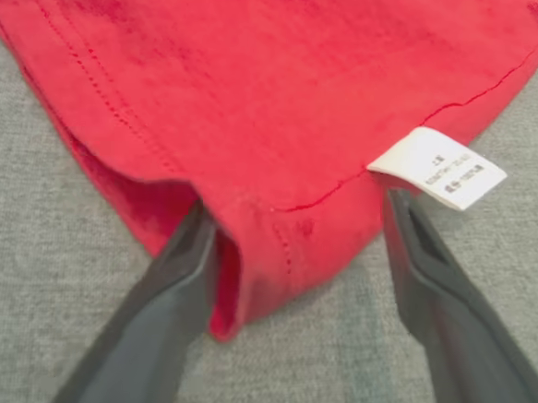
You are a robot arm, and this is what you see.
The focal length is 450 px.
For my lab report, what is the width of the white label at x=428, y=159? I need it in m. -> 0.030
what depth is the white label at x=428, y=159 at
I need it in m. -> 0.128
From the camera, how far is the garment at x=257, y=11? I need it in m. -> 0.156
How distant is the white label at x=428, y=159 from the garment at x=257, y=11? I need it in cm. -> 7.9
